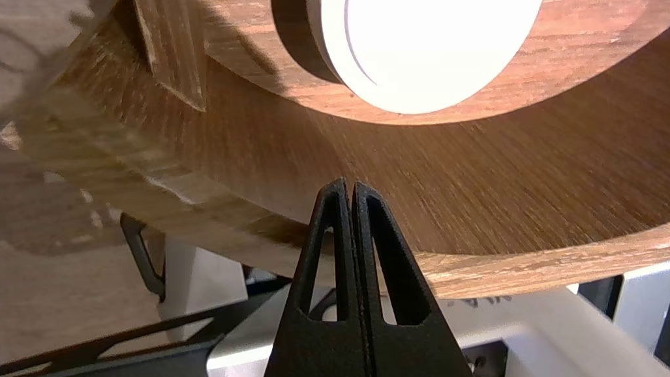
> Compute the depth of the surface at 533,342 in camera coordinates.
27.6 cm
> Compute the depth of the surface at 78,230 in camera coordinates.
76.8 cm
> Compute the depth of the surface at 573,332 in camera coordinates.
26.7 cm
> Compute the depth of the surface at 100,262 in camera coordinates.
81.8 cm
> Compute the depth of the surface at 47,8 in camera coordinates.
57.7 cm
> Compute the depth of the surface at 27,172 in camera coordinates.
68.8 cm
